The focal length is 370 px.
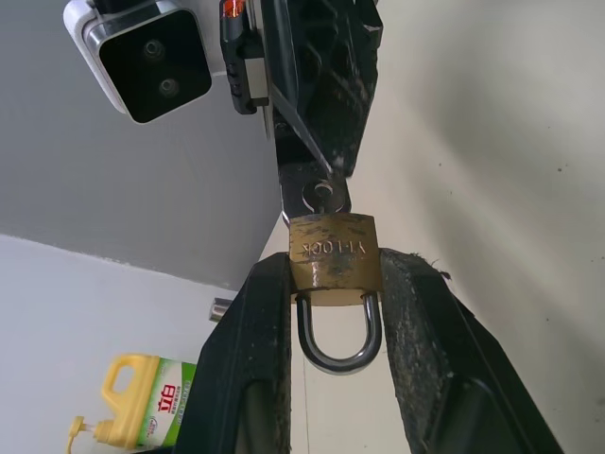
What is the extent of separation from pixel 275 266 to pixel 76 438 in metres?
0.579

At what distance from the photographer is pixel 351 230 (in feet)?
0.309

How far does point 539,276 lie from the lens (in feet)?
0.529

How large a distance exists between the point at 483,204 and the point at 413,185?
78 mm

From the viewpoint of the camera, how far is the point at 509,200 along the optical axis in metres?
0.189

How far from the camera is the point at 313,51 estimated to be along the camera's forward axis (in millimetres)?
81

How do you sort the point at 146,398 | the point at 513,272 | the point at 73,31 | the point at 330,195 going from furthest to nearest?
the point at 146,398
the point at 513,272
the point at 73,31
the point at 330,195

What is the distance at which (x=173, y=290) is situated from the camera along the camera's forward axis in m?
0.854

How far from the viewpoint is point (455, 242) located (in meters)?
0.218

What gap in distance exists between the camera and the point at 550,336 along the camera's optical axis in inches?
5.87

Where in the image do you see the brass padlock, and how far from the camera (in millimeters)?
(334, 253), 91 millimeters

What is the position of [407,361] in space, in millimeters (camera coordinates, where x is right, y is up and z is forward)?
(21, -27, 75)

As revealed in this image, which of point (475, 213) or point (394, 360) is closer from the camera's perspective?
point (394, 360)

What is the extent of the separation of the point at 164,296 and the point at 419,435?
83.9 cm

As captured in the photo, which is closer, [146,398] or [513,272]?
[513,272]

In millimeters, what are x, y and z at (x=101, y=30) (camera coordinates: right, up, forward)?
(-74, 73, 135)

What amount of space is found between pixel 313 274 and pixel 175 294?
821 millimetres

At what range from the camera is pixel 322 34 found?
0.270 ft

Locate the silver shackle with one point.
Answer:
(339, 339)
